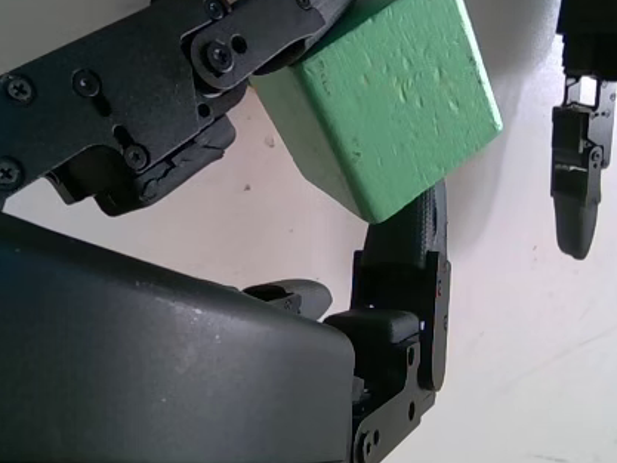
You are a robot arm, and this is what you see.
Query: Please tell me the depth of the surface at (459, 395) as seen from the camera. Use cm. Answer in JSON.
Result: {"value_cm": 40.9}
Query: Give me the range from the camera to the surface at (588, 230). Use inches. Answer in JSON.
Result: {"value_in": 13.9}
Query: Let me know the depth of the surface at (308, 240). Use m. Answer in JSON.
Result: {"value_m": 0.313}
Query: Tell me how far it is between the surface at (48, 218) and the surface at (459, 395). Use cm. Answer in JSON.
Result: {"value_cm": 29.3}
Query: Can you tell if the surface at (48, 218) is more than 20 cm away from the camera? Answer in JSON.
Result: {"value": true}
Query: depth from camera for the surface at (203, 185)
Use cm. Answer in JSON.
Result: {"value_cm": 27.8}
